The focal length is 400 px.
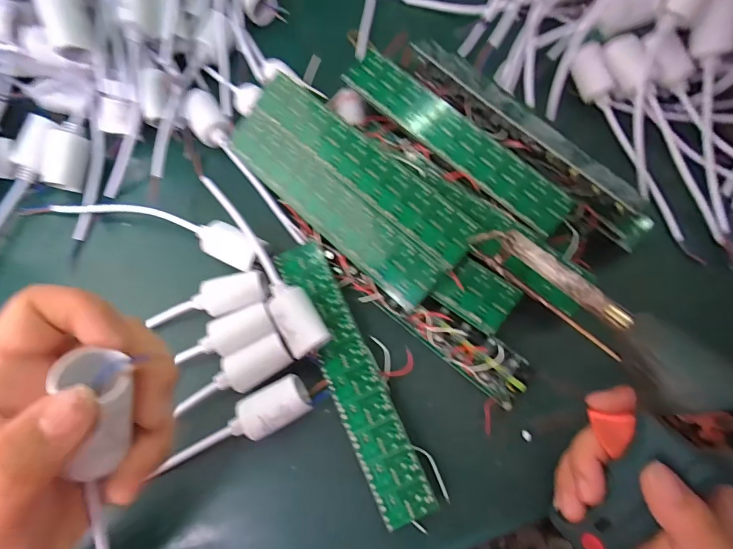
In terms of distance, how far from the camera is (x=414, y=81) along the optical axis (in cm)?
31.8

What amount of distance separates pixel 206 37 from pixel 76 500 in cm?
37.1

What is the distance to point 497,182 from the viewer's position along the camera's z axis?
0.980 ft

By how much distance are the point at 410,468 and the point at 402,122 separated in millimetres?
252

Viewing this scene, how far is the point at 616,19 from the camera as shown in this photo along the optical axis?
0.33m

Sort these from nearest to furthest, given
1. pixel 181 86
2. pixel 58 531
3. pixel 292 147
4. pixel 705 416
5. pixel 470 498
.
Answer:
pixel 58 531, pixel 705 416, pixel 470 498, pixel 292 147, pixel 181 86

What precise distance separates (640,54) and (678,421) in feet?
0.92

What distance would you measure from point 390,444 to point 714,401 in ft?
0.57

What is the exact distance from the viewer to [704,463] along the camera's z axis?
18.8cm

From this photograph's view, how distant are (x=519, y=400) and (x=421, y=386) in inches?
2.74

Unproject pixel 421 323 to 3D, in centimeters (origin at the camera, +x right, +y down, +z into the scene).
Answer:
(4.0, 3.6, 29.3)

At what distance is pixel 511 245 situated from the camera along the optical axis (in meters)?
0.25

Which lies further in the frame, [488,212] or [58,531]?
[488,212]

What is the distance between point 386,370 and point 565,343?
0.437ft

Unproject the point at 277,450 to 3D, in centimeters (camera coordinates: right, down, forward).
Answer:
(-6.3, 12.5, 28.7)

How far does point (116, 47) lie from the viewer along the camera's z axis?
0.33 m

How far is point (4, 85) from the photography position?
34.4 centimetres

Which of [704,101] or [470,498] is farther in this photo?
[704,101]

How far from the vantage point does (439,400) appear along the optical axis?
0.955 ft

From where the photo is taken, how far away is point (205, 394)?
0.899ft

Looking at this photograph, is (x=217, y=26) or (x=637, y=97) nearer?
(x=637, y=97)

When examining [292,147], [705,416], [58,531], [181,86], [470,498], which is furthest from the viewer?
[181,86]

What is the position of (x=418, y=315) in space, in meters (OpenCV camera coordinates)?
(0.038, 0.030, 0.294)
